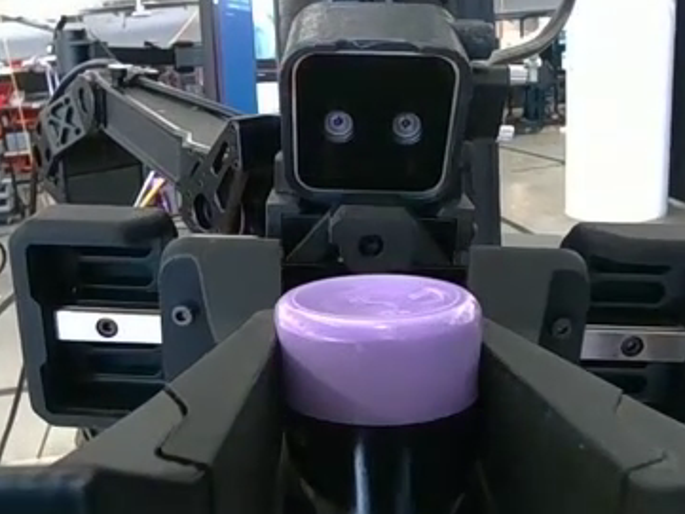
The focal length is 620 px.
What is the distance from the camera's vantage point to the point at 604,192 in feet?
13.637

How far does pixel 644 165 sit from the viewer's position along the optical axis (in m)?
3.987

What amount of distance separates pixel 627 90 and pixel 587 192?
2.325ft

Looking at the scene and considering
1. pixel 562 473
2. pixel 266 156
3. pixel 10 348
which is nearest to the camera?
pixel 562 473

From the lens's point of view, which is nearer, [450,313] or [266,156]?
[450,313]

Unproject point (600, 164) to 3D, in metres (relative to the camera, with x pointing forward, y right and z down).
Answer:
(4.103, 1.704, -0.619)

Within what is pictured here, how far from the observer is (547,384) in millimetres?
80

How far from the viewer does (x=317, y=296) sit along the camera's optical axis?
9.9 cm

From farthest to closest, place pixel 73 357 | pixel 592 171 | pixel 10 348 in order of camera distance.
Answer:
pixel 592 171 > pixel 10 348 > pixel 73 357

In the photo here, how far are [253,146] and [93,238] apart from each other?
0.398ft

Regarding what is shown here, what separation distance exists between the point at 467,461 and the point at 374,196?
9.5 centimetres

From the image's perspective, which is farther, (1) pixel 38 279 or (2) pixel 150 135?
(2) pixel 150 135

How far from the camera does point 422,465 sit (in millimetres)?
89

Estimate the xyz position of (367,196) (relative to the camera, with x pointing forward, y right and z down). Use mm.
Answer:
(174, 7, -17)

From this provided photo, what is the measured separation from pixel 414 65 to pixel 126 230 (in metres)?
0.085

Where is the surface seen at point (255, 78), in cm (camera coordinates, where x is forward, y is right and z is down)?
(85.3, -12.3, -25.2)

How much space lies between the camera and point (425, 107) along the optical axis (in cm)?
16.1

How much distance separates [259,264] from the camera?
146 millimetres

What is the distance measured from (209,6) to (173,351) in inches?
27.80

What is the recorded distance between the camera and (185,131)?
0.346m

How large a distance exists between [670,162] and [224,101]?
405.9 cm

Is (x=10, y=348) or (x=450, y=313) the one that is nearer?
(x=450, y=313)

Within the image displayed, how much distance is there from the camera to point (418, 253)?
0.572 feet
